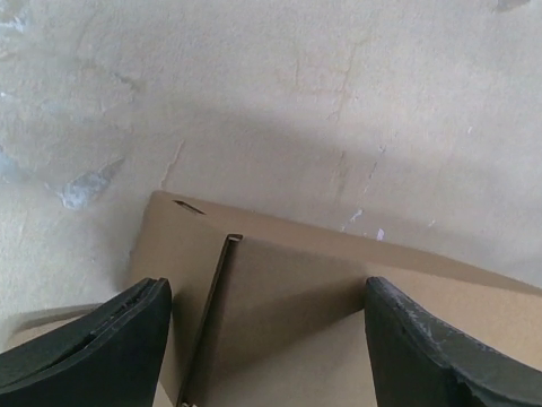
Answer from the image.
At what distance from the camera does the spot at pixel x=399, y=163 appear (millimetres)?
262 mm.

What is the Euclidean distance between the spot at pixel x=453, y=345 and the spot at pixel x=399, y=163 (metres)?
0.182 m.

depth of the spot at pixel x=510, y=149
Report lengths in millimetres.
296 mm.

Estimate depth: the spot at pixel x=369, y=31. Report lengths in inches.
9.2 in.

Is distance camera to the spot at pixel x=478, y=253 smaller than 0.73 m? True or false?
True.

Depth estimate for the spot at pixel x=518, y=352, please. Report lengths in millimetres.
186 mm.

